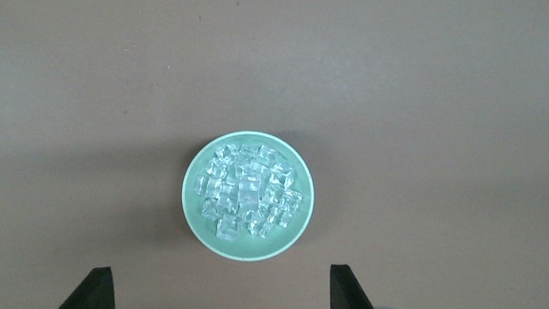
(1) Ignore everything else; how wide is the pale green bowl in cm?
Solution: 13.4 cm
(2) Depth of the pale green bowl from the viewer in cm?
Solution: 39.7 cm
